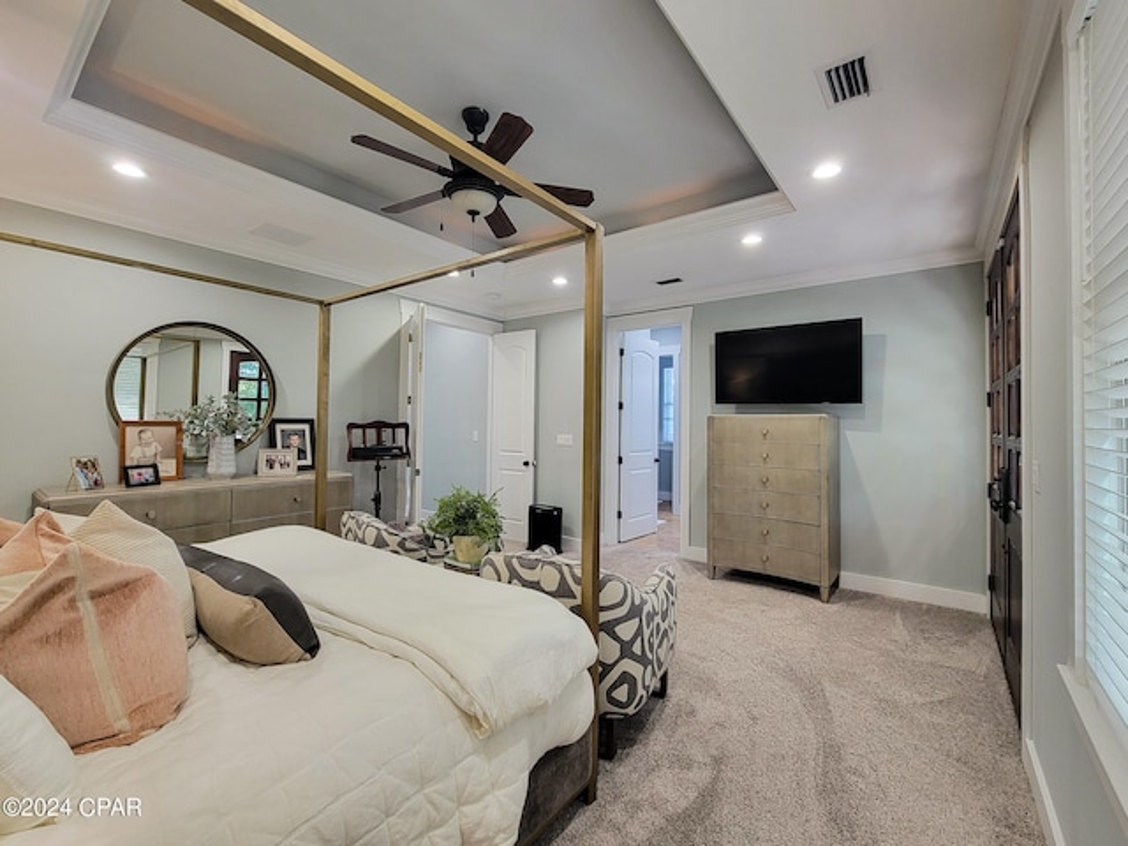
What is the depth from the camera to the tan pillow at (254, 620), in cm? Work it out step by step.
Opposite edges: (191, 585), (311, 659)
Physical span across the line of sight ≈ 33.9 cm
Span in the image = √((311 - 191)² + (659 - 585)²) = 141 px
Focal length ≈ 510 px
Distance = focal length · physical span / span in the image = 510 · 33.9 / 141 = 122.6 cm
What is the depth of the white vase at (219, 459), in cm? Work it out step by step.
Opposite edges: (221, 435), (221, 477)
Physical span across the line of sight ≈ 27.8 cm
Span in the image = 477 - 435 = 42 px
Distance = focal length · physical span / span in the image = 510 · 27.8 / 42 = 337.6 cm
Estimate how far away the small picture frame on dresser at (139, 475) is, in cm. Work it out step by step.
Opposite edges: (123, 476), (160, 474)
Physical span across the line of sight ≈ 21.9 cm
Span in the image = √((160 - 123)² + (476 - 474)²) = 37 px
Distance = focal length · physical span / span in the image = 510 · 21.9 / 37 = 301.9 cm
